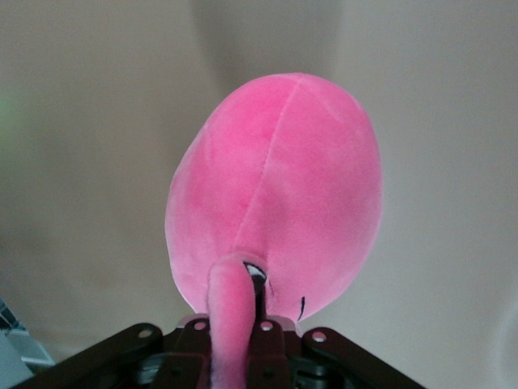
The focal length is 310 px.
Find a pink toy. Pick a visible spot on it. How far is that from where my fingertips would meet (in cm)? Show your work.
Where the fingertips would meet: pixel (241, 316), depth ≈ 16.4 cm
Pink toy: pixel (276, 192), depth ≈ 15.3 cm
Ahead = object depth − fingertip depth = 15.3 − 16.4 = -1.1 cm
Right of the fingertips ≈ 1.8 cm
Down from the fingertips ≈ -6.5 cm
Straight-line distance = √(ahead² + right² + down²) = √((-1.1)² + 1.8² + (-6.5)²) = 6.8 cm
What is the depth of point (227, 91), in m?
0.385
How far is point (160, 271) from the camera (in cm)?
58.6
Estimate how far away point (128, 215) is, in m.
0.528
